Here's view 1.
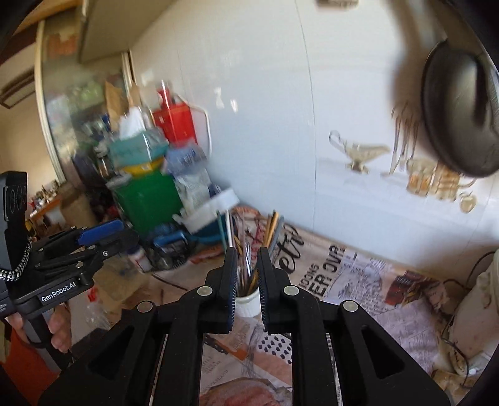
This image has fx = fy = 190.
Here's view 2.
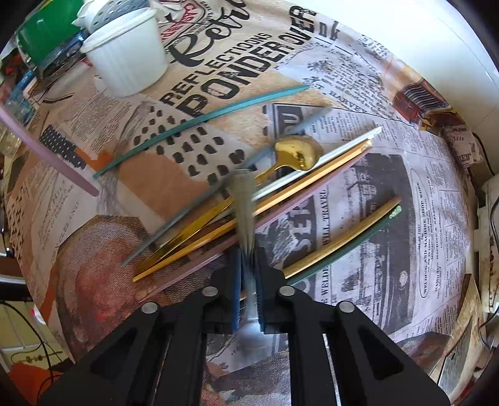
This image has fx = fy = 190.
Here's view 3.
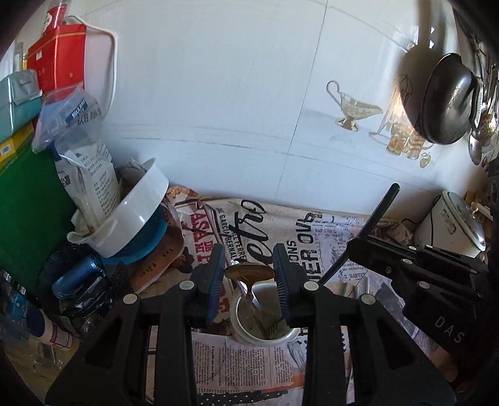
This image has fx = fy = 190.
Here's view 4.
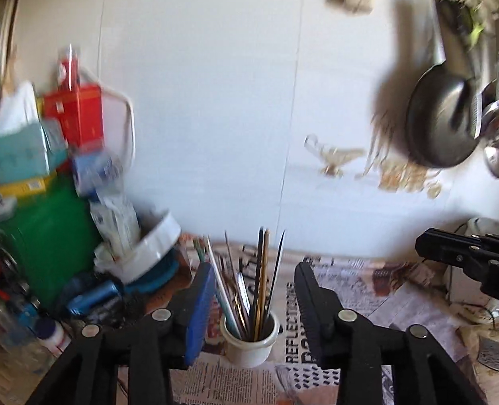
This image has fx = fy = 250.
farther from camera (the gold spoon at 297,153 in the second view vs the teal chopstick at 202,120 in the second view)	the teal chopstick
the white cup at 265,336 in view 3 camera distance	217 millimeters
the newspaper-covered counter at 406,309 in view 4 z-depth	463 millimeters
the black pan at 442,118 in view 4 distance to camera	335 millimeters
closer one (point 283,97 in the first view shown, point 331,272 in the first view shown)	point 283,97 in the first view shown
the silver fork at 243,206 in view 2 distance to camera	125 millimeters
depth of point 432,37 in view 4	316 millimeters
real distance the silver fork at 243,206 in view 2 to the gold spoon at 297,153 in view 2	56 millimeters
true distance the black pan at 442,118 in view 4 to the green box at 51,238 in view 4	748 millimeters
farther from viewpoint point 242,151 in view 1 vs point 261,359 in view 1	point 242,151 in view 1
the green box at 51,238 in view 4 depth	328 millimeters
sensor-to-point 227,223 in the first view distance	403 millimeters
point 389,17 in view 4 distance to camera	323 millimeters
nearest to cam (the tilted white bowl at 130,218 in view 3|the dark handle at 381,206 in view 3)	the dark handle
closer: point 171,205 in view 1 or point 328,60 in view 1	point 328,60 in view 1
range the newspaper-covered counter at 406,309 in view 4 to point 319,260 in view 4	262 millimeters
